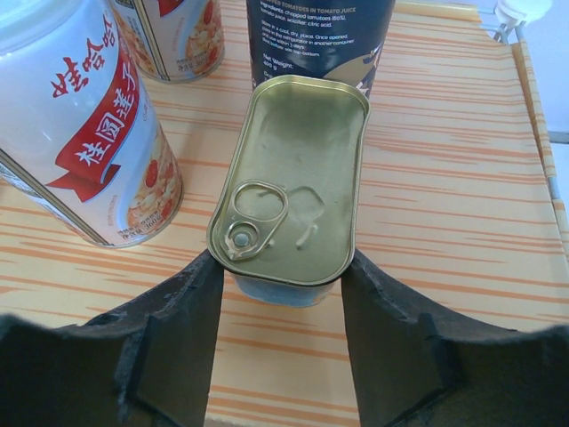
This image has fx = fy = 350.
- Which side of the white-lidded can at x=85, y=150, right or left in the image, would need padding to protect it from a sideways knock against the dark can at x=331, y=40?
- Right
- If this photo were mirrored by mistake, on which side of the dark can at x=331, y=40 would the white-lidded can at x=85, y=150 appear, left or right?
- Right
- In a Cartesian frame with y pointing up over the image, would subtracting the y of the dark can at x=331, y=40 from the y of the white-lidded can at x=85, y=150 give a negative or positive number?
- Negative
